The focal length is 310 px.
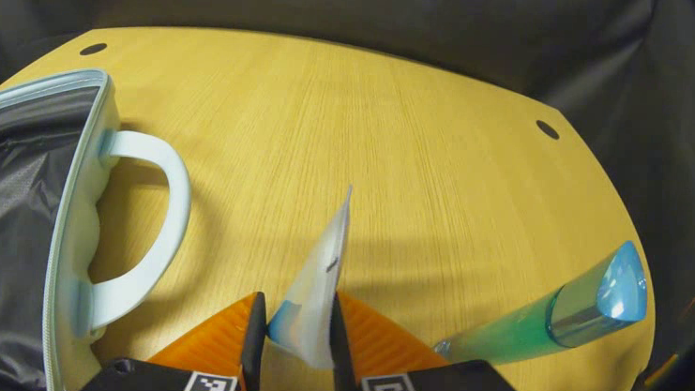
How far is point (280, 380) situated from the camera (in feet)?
0.46

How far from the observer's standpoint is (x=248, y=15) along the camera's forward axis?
41.5cm

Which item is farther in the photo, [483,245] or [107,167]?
[483,245]

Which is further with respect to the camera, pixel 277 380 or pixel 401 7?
pixel 401 7

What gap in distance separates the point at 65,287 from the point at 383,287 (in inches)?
7.48

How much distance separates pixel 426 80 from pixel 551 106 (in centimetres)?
34.7

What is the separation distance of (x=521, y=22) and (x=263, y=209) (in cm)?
53.5

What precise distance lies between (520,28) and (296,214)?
0.52 m

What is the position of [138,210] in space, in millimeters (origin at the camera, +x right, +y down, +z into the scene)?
(-155, 15, 185)

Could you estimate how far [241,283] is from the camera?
0.17 m

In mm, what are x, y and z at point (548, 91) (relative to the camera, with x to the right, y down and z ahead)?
(440, -236, 501)

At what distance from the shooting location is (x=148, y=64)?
0.32 m

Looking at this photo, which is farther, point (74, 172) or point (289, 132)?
point (289, 132)

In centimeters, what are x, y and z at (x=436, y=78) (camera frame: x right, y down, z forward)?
(15.9, -22.2, 46.3)

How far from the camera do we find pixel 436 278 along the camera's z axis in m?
0.21

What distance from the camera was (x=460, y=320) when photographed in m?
0.19

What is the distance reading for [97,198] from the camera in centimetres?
15.5

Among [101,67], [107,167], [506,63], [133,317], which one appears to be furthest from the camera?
[506,63]

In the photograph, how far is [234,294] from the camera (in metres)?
0.17

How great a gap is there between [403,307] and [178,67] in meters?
0.41

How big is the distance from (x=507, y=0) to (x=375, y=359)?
0.56 meters

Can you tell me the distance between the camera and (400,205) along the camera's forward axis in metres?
0.25

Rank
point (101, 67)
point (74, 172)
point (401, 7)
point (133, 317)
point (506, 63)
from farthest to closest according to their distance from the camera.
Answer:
1. point (506, 63)
2. point (401, 7)
3. point (101, 67)
4. point (133, 317)
5. point (74, 172)
